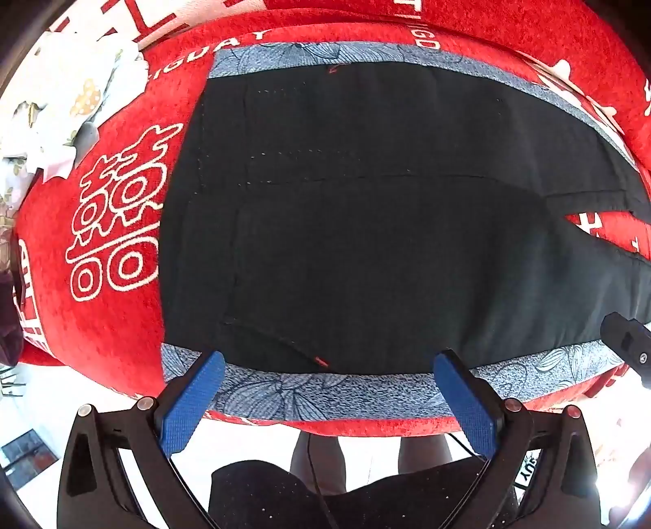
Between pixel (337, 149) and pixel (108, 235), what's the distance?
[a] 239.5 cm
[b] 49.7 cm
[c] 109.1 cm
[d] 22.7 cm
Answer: [d] 22.7 cm
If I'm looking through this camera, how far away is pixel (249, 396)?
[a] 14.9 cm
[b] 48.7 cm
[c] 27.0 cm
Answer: [a] 14.9 cm
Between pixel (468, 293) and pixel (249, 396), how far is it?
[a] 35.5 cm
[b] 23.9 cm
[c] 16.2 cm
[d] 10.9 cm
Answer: [c] 16.2 cm
